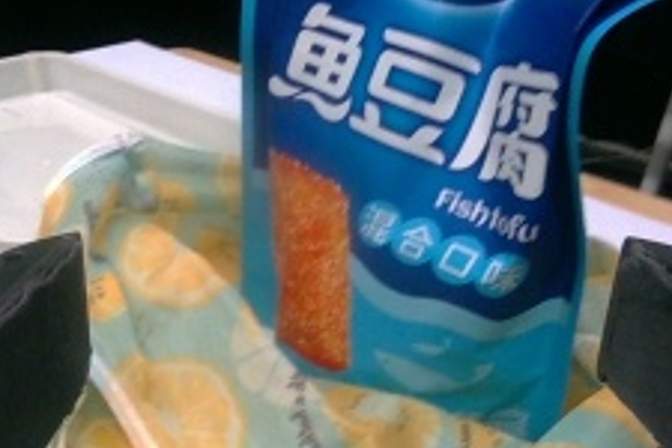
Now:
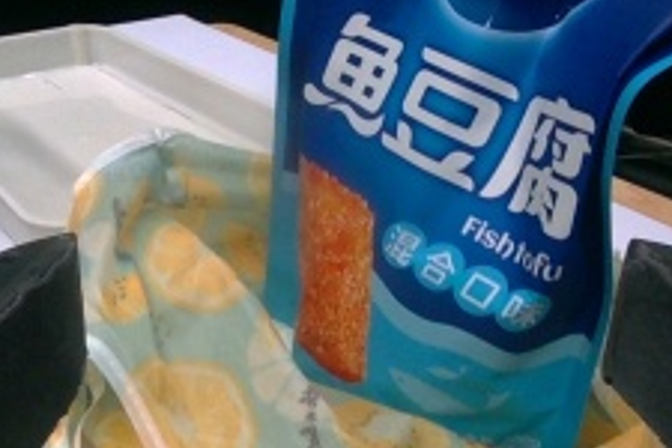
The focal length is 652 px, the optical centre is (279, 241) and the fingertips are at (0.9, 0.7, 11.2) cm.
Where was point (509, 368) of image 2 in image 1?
[492, 337]
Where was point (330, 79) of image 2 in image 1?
[294, 70]
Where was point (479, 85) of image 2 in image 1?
[441, 60]
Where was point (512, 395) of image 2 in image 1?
[497, 365]
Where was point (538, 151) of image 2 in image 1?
[504, 117]
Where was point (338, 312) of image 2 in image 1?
[319, 300]
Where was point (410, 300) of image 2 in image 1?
[390, 278]
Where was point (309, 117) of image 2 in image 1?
[276, 110]
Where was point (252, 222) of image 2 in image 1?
[224, 226]
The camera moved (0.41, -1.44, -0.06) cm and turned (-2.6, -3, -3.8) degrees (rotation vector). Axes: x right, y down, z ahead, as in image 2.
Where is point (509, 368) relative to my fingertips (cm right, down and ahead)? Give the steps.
Same point in image 1: (492, 337)
Lens distortion: small
Corrected for the turn = (492, 337) rotated by (2.6, 3, 3.8) degrees = (523, 324)
Shift in y = 324 − 368 = -44 px
Pixels from centre = 324 − 241 = 83 px
Depth = (focal length × move down − pixels from centre × move ahead) ÷ shift = (652 × (-1.44) − 83 × (-0.06)) ÷ (-44) = (-938.88 − (-4.98)) ÷ (-44) = -933.9 ÷ (-44) = 21.2 cm
Right of the camera = (x − centre x) × depth ÷ focal length = (509 − 279) × 21.2 ÷ 652 = 7.5 cm
Down from the camera = (y − centre y) × depth ÷ focal length = (368 − 241) × 21.2 ÷ 652 = 4.1 cm
Offset = (right, down, depth) − fingertips = (7.5, 4.1, 21.2) − (0.9, 0.7, 11.2) = (6.6, 3.4, 10.0) cm
Between the fingers? no
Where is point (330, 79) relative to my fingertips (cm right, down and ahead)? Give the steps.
Same point in image 1: (294, 70)
Lens distortion: small
Corrected for the turn = (294, 70) rotated by (2.6, 3, 3.8) degrees = (341, 40)
Shift in y = 40 − 79 = -39 px
Pixels from centre = 40 − 241 = -201 px
Depth = (focal length × move down − pixels from centre × move ahead) ÷ shift = (652 × (-1.44) − (-201) × (-0.06)) ÷ (-39) = (-938.88 − 12.06) ÷ (-39) = -950.94 ÷ (-39) = 24.4 cm
Right of the camera = (x − centre x) × depth ÷ focal length = (330 − 279) × 24.4 ÷ 652 = 1.9 cm
Down from the camera = (y − centre y) × depth ÷ focal length = (79 − 241) × 24.4 ÷ 652 = -6.1 cm
Offset = (right, down, depth) − fingertips = (1.9, -6.1, 24.4) − (0.9, 0.7, 11.2) = (1.0, -6.8, 13.2) cm
Between the fingers? no
